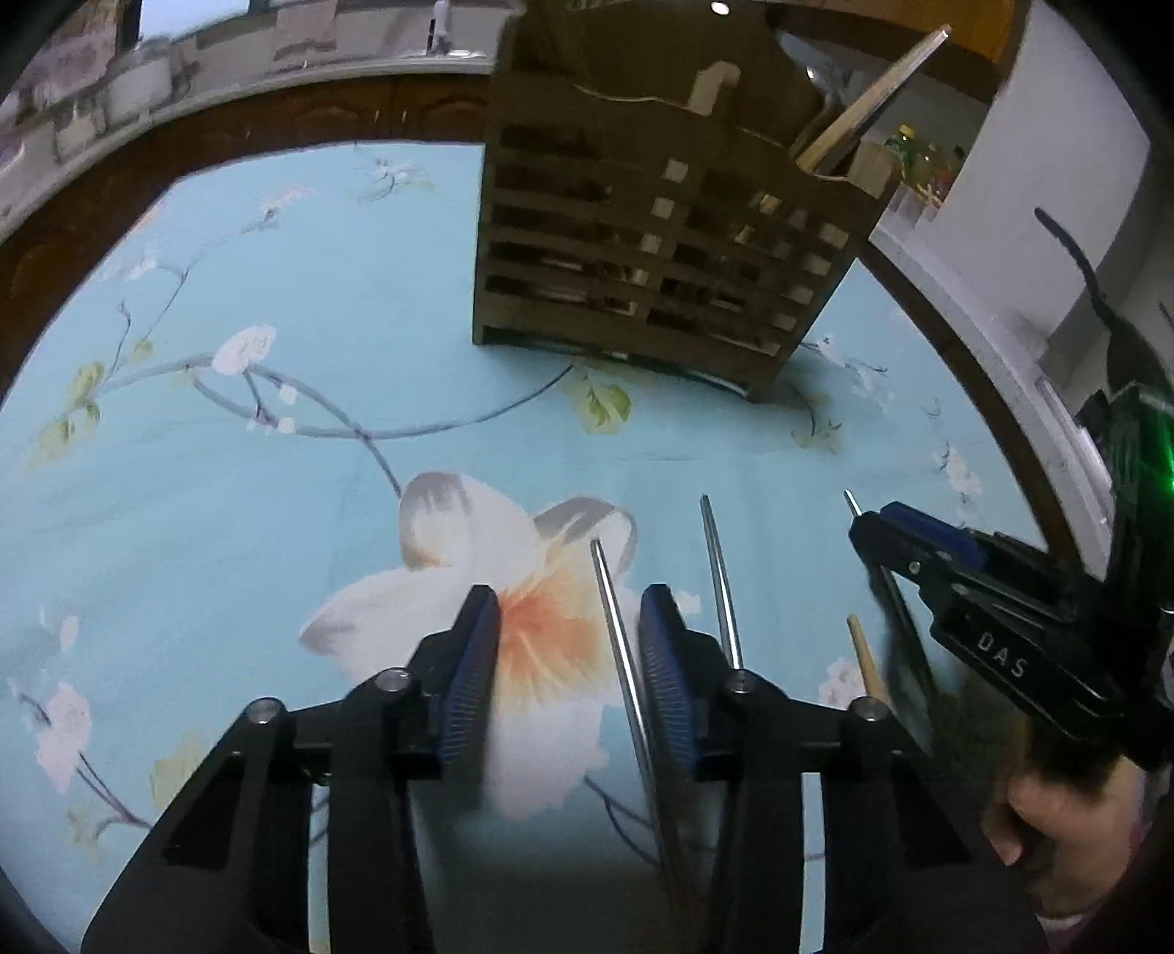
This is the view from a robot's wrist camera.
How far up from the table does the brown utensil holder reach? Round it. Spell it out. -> eleven centimetres
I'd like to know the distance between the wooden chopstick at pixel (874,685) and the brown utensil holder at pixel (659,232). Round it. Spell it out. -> nineteen centimetres
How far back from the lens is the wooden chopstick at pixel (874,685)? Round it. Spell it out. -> thirteen centimetres
